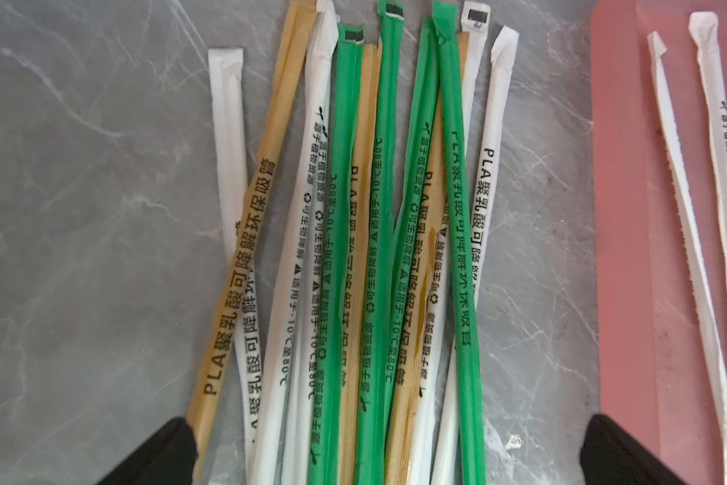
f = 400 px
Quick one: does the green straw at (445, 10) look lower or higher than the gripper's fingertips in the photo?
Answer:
The green straw at (445, 10) is higher in the photo.
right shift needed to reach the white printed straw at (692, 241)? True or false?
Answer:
true
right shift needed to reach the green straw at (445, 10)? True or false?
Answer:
true
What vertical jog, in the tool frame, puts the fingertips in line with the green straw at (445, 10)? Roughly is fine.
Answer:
Looks like 82 millimetres up.
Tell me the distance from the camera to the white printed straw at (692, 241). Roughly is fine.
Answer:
202 millimetres or so.
